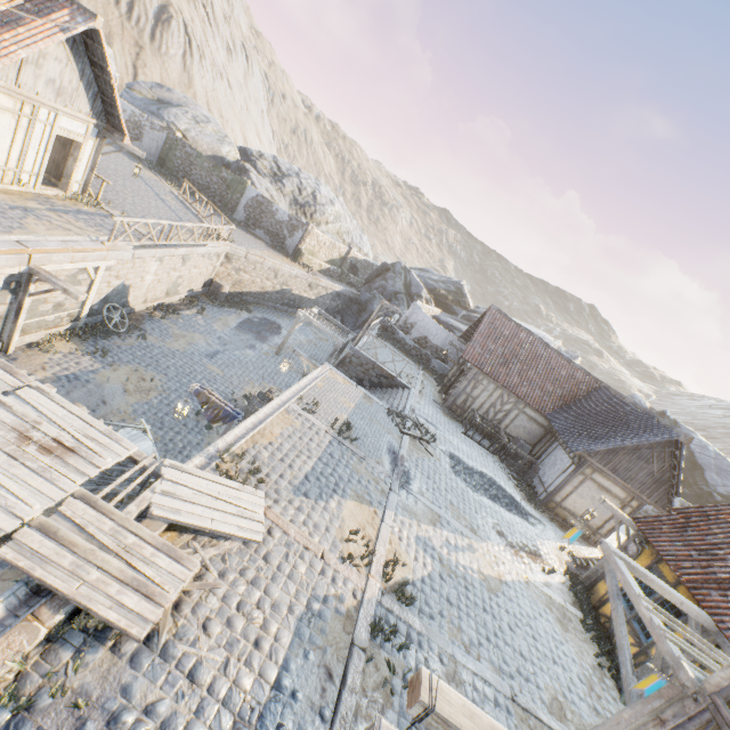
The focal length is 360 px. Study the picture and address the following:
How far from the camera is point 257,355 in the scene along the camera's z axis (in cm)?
2014

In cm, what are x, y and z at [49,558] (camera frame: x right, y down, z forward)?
(-386, 237, 447)

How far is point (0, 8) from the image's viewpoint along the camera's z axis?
31.7ft

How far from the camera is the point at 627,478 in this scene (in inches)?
603

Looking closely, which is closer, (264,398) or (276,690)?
(276,690)

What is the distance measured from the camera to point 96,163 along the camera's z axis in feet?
47.8

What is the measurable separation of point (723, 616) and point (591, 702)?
3.56 m

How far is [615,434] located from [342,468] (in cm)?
1250

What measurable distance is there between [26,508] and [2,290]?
8.31 m

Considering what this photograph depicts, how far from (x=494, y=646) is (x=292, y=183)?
39695mm

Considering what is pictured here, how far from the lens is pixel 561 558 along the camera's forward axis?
13.4 m

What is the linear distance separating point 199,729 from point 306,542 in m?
3.22

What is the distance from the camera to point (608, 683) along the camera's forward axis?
9078 mm

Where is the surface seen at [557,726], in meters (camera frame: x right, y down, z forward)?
(3.75, 7.04, 7.12)

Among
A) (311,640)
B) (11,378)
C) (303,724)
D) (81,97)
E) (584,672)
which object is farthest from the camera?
(81,97)

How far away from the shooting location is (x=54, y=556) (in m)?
4.51

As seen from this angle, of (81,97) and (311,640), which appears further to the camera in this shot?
(81,97)

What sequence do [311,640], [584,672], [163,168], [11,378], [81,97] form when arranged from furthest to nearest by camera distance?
[163,168] > [81,97] > [584,672] > [11,378] > [311,640]

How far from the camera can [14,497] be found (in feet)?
15.6

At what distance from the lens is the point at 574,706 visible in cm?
780

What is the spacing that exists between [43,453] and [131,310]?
12.7 m

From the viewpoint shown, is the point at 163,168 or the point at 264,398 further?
the point at 163,168

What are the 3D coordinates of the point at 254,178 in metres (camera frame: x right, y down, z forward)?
(-9.55, -16.17, 31.66)
